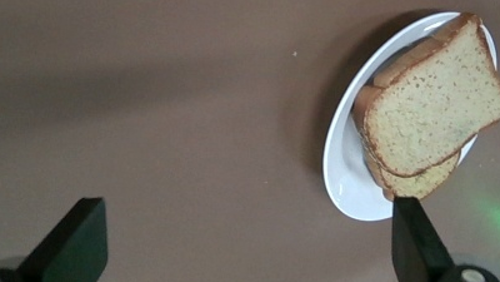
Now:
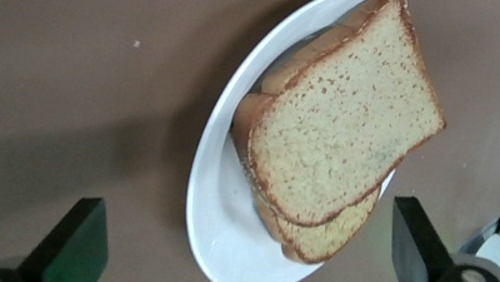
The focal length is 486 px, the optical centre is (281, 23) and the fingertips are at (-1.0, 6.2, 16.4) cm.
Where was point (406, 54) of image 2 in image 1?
[481, 60]
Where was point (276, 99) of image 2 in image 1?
[384, 91]
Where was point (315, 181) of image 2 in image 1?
[409, 146]
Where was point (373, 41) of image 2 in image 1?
[454, 51]
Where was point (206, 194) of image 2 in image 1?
[335, 151]
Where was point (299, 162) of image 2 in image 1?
[398, 133]
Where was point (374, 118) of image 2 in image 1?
[454, 105]
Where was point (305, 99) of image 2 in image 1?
[404, 91]
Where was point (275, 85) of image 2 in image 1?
[383, 81]
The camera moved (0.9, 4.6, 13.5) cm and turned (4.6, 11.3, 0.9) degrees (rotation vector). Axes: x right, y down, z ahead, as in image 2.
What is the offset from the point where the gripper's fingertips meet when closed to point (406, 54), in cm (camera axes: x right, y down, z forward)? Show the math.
Same point in image 1: (481, 60)
Lens distortion: small
Corrected for the turn = (481, 60) rotated by (-4.6, -11.3, -0.9) degrees = (378, 94)
Parallax in y = 94 - 54 = 40 px
Pixels from centre = 94 - 23 = 71 px
Depth = (focal length · move down - pixels from centre · move ahead) / parallax = (486 · 4.6 - 71 · 13.5) / 40 = (2235.6 - 958.5) / 40 = 1277.1 / 40 = 31.9 cm
Right of the camera = (x - centre x) · depth / focal length = (406 - 281) · 31.9 / 486 = 8.2 cm
Down from the camera = (y - centre y) · depth / focal length = (54 - 23) · 31.9 / 486 = 2.0 cm
Offset = (right, down, depth) - fingertips = (8.2, 2.0, 31.9) - (-1.0, 6.2, 16.4) = (9.2, -4.2, 15.5) cm
If I closed now, would that point be between the fingertips? no
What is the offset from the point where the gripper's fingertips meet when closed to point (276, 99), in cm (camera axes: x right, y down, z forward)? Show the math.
Same point in image 1: (384, 91)
Lens distortion: small
Corrected for the turn = (384, 91) rotated by (-4.6, -11.3, -0.9) degrees = (289, 129)
Parallax in y = 129 - 99 = 30 px
Pixels from centre = 129 - 23 = 106 px
Depth = (focal length · move down - pixels from centre · move ahead) / parallax = (486 · 4.6 - 106 · 13.5) / 30 = (2235.6 - 1431) / 30 = 804.6 / 30 = 26.8 cm
Right of the camera = (x - centre x) · depth / focal length = (276 - 281) · 26.8 / 486 = -0.3 cm
Down from the camera = (y - centre y) · depth / focal length = (99 - 23) · 26.8 / 486 = 4.2 cm
Offset = (right, down, depth) - fingertips = (-0.3, 4.2, 26.8) - (-1.0, 6.2, 16.4) = (0.7, -2.0, 10.4) cm
If I closed now, would that point be between the fingertips? no
